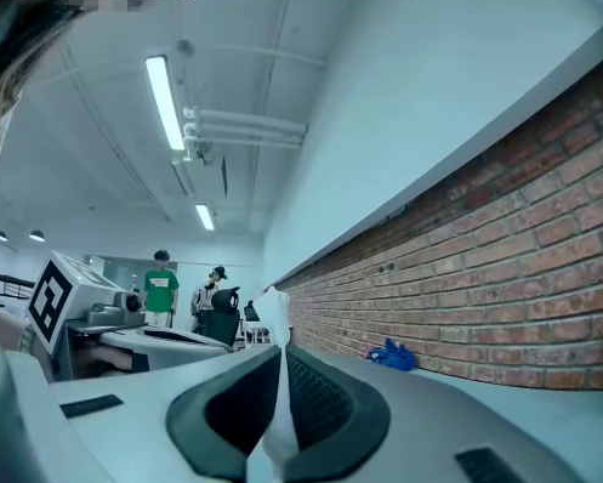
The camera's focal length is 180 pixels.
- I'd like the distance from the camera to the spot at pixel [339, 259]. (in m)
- approx. 1.321m
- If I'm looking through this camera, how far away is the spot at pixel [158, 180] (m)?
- approx. 2.931m
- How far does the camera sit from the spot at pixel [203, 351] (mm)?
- approx. 110mm
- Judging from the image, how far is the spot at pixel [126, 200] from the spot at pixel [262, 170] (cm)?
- approx. 366.0cm
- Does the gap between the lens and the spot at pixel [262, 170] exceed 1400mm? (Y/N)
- Y
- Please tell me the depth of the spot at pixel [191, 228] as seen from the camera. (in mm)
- approx. 4553mm
